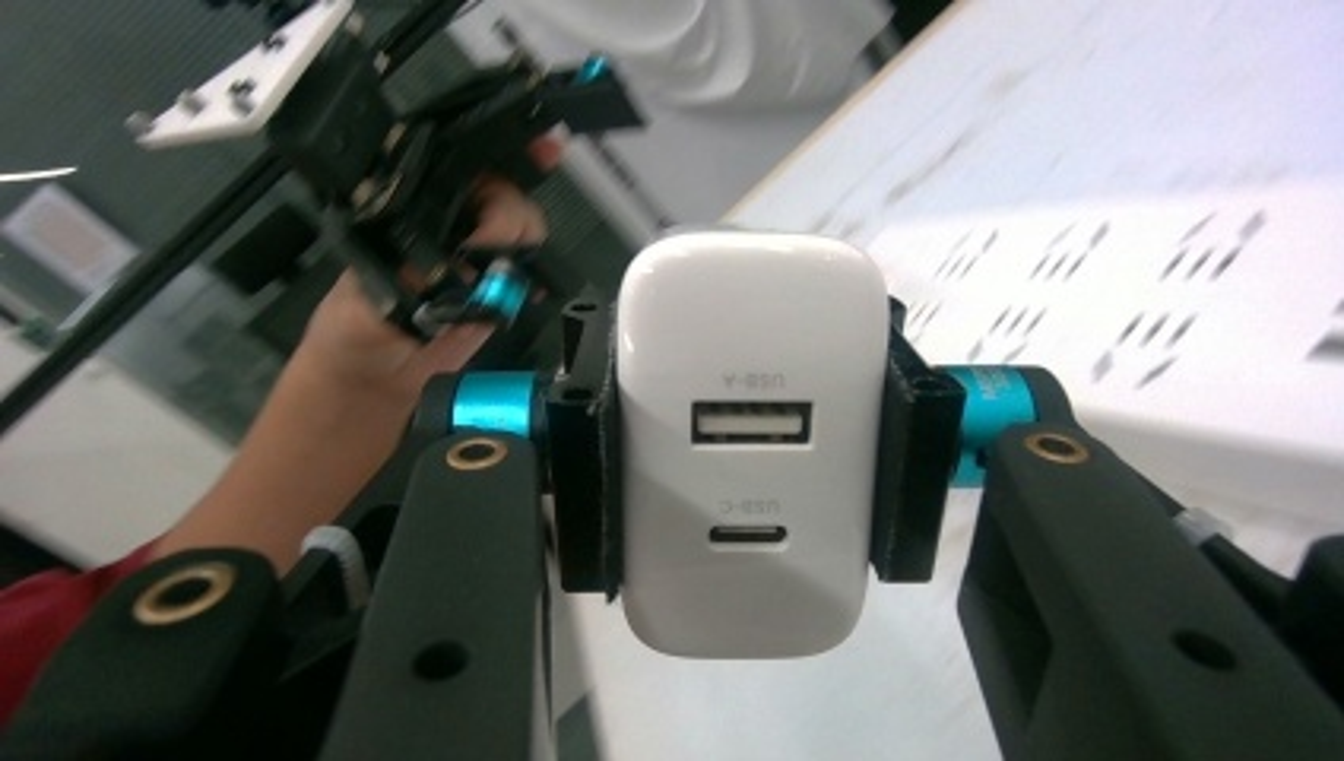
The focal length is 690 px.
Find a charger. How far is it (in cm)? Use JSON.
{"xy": [752, 318], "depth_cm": 8.0}
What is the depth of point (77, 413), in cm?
176.4
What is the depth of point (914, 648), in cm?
19.6
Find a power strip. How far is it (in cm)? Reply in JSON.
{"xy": [1168, 296], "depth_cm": 18.5}
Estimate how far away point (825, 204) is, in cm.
46.7
